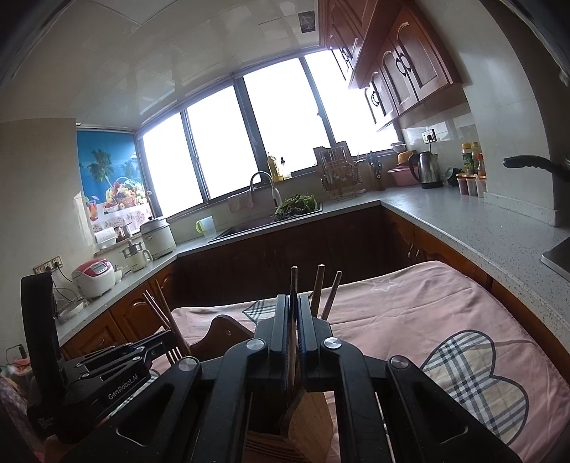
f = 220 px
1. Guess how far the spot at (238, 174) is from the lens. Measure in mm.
Its depth is about 2002 mm.
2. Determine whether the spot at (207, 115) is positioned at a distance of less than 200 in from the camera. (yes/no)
Yes.
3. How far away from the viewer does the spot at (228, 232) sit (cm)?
Depth: 164.0 cm.
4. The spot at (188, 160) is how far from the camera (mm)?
About 2014 mm from the camera.
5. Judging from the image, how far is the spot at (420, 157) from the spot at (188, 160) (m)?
The distance is about 2.100 m.
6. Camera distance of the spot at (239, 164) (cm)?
196.9 cm, roughly.
